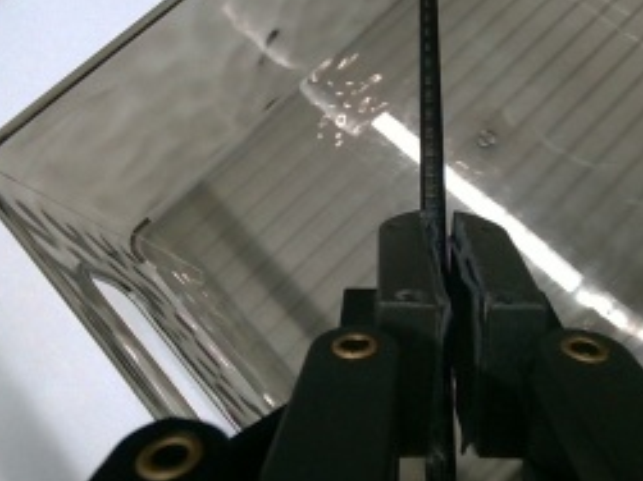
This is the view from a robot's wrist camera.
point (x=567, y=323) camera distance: 7.3 in
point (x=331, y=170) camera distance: 8.8 in
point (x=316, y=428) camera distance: 2.3 in
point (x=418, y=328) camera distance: 2.9 in
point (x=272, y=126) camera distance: 9.2 in
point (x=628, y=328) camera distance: 7.1 in
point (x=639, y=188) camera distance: 7.6 in
